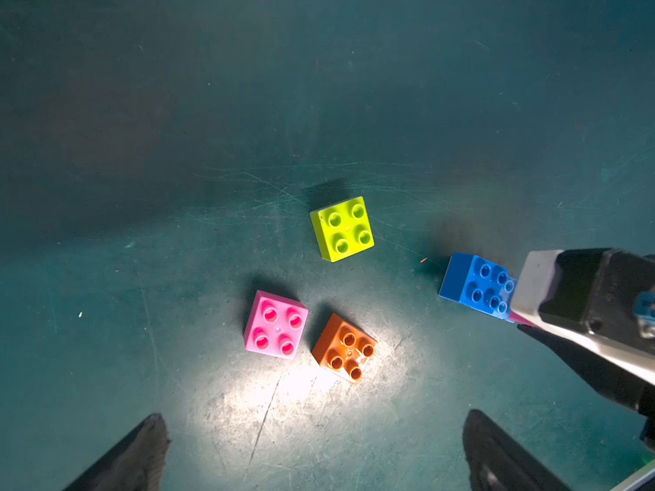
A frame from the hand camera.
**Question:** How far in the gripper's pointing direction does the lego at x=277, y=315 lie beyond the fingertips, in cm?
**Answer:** around 7.6 cm

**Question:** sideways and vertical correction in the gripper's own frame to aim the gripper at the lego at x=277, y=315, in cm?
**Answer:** 2.4 cm to the left and 3.3 cm down

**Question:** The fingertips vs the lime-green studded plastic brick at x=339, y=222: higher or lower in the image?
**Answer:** lower

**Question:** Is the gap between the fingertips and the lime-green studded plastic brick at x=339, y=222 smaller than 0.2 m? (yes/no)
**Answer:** yes

